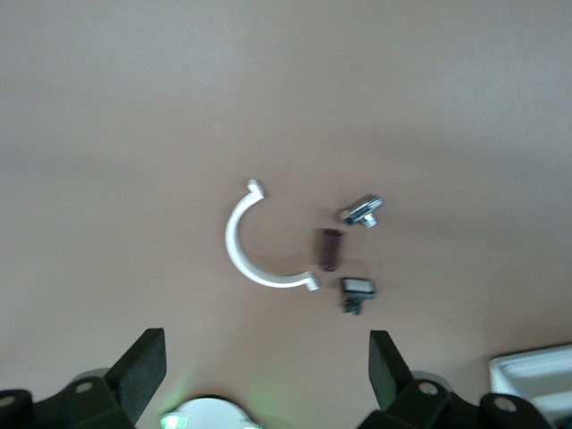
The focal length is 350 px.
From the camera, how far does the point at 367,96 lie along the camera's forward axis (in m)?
0.473

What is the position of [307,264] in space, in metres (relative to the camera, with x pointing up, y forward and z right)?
(-0.075, 0.567, 0.031)

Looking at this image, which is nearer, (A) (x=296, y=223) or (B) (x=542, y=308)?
(A) (x=296, y=223)

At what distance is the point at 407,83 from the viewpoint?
46.5cm

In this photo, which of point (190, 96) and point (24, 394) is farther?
point (190, 96)

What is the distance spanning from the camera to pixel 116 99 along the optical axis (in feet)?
1.591

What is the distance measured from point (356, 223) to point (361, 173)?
79mm

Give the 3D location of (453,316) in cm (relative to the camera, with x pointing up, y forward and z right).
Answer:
(-17.0, 59.4, 28.4)

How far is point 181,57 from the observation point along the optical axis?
18.23 inches

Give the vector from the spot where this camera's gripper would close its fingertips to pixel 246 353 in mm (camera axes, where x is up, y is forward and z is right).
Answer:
(-187, 473, -68)

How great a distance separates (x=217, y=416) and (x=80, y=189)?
468 millimetres

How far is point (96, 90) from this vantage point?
0.482m

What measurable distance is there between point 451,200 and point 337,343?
1.033ft

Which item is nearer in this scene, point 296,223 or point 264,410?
point 296,223

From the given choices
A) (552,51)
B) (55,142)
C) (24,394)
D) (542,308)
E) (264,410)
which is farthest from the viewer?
(264,410)

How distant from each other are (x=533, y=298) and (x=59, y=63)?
2.655ft

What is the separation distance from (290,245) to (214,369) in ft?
0.985

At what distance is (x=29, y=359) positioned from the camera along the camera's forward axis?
0.661 m

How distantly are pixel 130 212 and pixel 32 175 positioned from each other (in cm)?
15.6

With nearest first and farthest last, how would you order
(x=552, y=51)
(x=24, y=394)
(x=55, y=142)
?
(x=24, y=394) → (x=552, y=51) → (x=55, y=142)

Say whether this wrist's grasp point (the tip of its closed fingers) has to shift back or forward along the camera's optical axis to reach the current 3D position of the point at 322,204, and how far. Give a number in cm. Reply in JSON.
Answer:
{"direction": "forward", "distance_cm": 36.6}

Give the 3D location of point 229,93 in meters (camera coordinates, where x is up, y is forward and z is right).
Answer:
(0.173, 0.477, -0.082)

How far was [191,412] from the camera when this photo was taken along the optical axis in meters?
0.652

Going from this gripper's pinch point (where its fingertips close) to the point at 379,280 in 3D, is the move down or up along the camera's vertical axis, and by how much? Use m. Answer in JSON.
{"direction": "down", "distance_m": 0.040}

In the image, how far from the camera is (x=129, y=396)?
118mm

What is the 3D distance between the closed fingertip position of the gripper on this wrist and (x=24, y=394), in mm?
92

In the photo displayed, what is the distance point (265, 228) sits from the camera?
0.547 m
